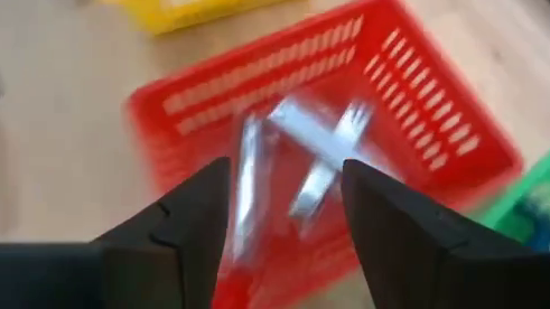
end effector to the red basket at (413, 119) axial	0.098 meters.
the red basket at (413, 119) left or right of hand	Right.
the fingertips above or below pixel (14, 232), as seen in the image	Above.
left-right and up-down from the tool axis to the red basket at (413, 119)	0.079 meters to the right, 0.022 meters down.
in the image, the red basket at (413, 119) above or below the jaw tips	Above.
